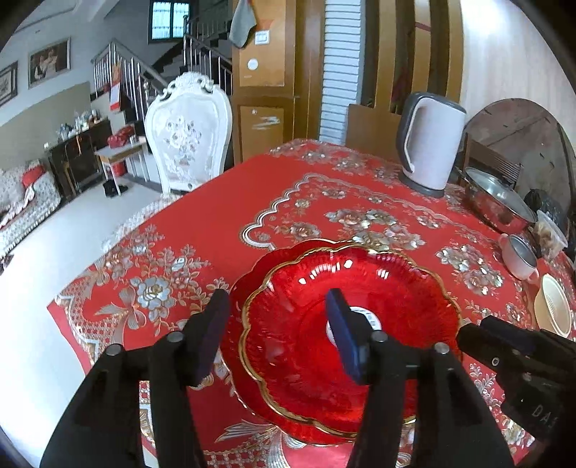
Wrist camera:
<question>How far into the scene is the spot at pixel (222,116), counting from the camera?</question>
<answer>0.687 metres</answer>
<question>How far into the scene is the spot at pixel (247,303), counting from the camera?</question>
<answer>0.161 metres</answer>
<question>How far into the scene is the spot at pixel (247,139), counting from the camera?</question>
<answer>1.223 metres</answer>
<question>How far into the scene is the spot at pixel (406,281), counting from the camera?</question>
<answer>0.172 metres</answer>
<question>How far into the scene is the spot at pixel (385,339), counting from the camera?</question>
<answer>0.072 metres</answer>
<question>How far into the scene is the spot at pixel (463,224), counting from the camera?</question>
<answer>0.363 metres</answer>
